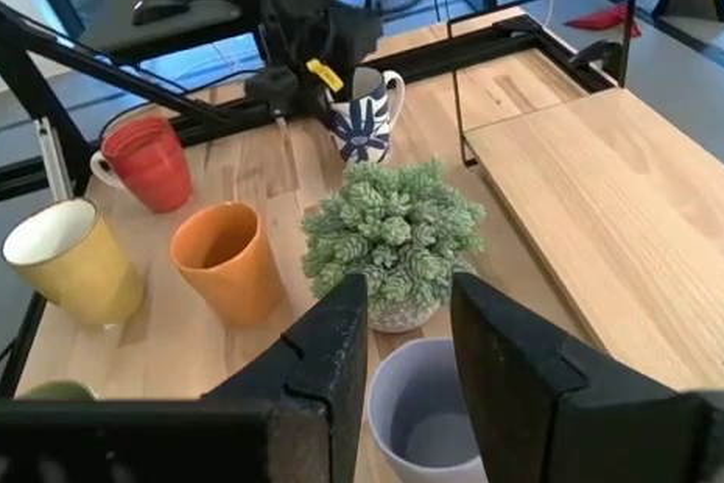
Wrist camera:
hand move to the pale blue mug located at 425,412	1.3 inches to the right / 8.1 inches down / 7.3 inches forward.
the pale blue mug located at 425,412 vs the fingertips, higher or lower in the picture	Lower.
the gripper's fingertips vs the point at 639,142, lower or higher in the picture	Lower.
